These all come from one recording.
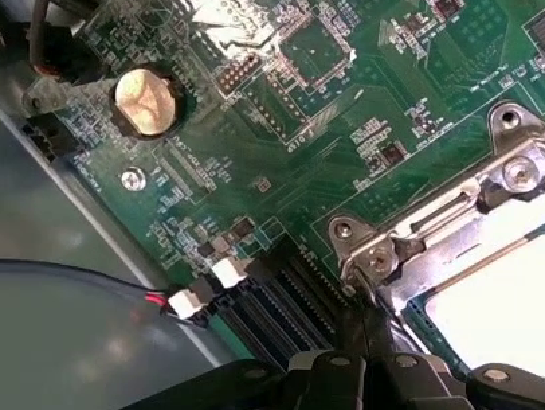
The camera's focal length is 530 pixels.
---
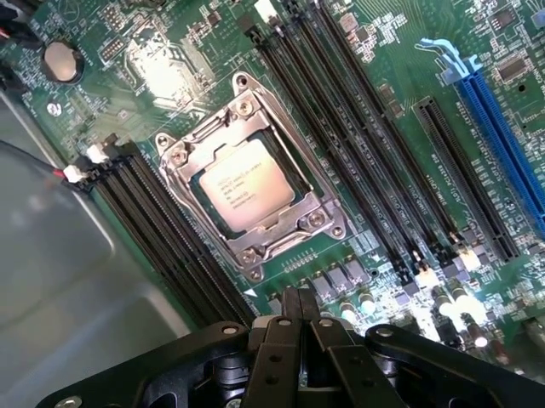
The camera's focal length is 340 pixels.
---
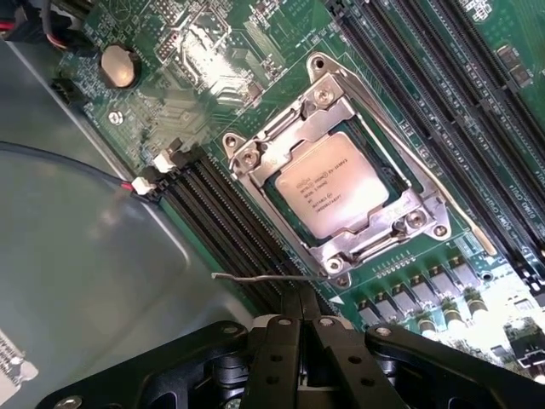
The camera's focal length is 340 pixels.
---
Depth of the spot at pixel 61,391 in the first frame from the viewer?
5.6 in

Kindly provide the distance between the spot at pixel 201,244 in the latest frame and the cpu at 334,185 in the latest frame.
3.5 in

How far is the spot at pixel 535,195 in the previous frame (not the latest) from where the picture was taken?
6.0 in

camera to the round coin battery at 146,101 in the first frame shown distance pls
6.3 in

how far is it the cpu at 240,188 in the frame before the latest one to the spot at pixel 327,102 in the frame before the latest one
2.5 in

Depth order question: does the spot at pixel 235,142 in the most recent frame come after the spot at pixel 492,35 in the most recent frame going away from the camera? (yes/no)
Yes

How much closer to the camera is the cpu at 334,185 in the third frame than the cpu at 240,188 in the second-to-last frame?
1.0 in

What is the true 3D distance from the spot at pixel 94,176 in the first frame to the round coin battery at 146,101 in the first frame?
1.5 in

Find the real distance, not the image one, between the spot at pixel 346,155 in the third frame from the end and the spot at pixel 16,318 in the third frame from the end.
3.9 in

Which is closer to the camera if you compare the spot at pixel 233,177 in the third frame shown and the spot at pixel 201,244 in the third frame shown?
The spot at pixel 233,177 in the third frame shown

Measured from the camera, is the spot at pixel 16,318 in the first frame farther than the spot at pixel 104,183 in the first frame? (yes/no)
No

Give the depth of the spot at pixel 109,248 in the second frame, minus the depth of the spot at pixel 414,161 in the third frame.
2.2 in

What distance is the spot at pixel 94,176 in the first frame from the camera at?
7.2 in

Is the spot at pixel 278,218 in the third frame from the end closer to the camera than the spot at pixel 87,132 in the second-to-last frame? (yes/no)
Yes

